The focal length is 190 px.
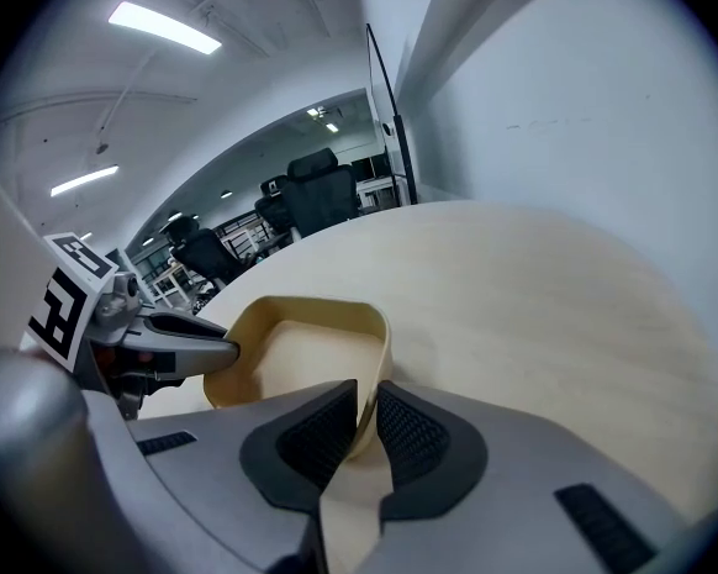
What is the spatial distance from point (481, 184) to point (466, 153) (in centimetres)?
20.6

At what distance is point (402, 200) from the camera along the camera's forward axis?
85.27 inches

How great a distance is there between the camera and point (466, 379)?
0.13m

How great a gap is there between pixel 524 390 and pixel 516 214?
0.47 m

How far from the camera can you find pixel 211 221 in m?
5.04

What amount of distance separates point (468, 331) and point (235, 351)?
234 mm

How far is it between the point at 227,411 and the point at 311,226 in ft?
4.32

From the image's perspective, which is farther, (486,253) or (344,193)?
(344,193)

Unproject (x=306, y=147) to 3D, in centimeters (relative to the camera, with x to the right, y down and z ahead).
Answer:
(-143.7, -369.7, 417.5)

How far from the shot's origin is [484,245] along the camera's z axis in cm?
29.3

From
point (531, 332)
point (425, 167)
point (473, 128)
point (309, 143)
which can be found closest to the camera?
point (531, 332)

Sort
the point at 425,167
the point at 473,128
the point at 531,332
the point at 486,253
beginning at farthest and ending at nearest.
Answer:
the point at 425,167 → the point at 473,128 → the point at 486,253 → the point at 531,332

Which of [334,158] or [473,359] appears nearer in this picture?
[473,359]

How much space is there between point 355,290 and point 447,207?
0.45 metres

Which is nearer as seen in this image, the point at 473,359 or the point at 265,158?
the point at 473,359

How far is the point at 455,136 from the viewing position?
78.2 cm

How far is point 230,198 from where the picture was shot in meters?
4.70

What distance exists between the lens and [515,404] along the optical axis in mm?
98

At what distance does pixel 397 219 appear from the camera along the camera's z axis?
0.55 meters

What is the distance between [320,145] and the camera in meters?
4.19

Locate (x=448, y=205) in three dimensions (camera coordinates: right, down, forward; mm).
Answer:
(297, -274, 549)

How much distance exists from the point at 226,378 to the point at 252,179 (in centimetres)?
609.4

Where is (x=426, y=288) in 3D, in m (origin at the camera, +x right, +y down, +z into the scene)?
(0.094, 0.002, 0.249)
